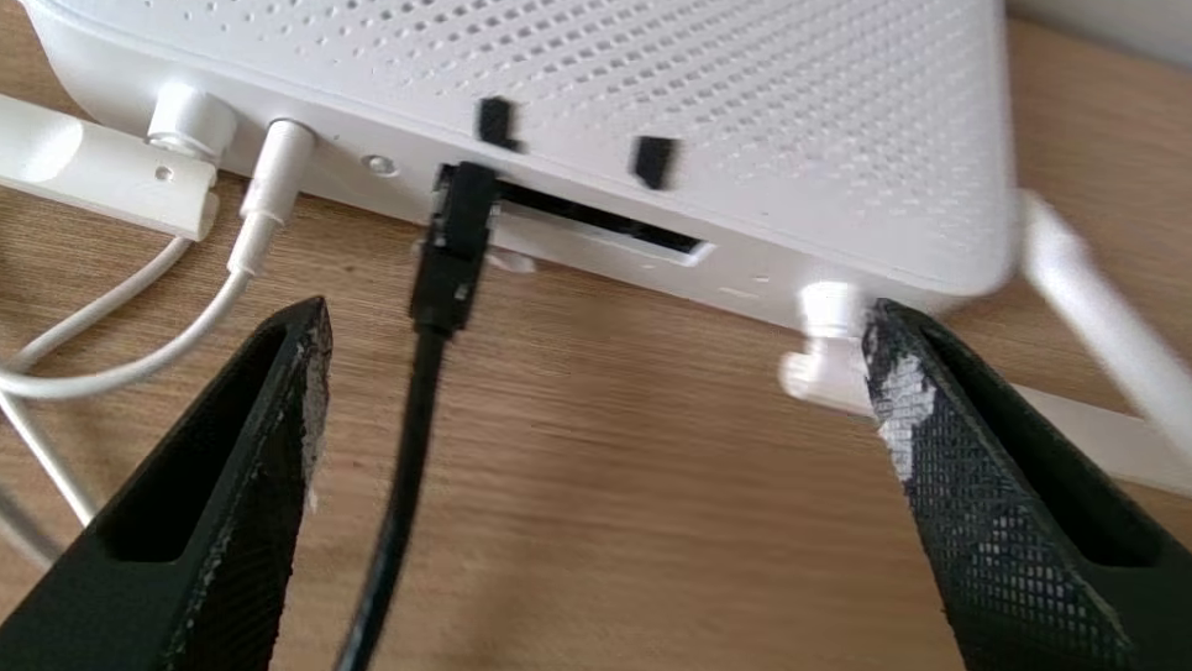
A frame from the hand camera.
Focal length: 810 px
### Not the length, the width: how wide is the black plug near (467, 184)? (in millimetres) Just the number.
11

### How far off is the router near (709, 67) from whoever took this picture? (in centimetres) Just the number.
15.1

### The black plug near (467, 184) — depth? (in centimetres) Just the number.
13.6

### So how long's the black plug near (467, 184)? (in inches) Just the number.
1.1

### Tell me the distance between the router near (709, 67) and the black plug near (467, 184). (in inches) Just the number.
2.1

